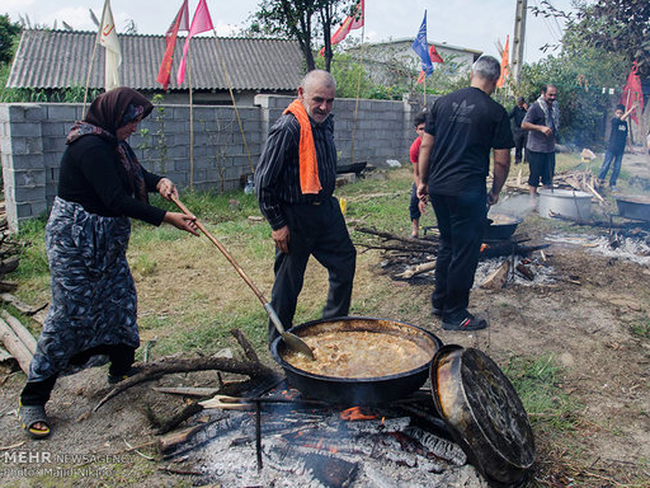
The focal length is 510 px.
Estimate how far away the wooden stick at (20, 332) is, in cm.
423.8
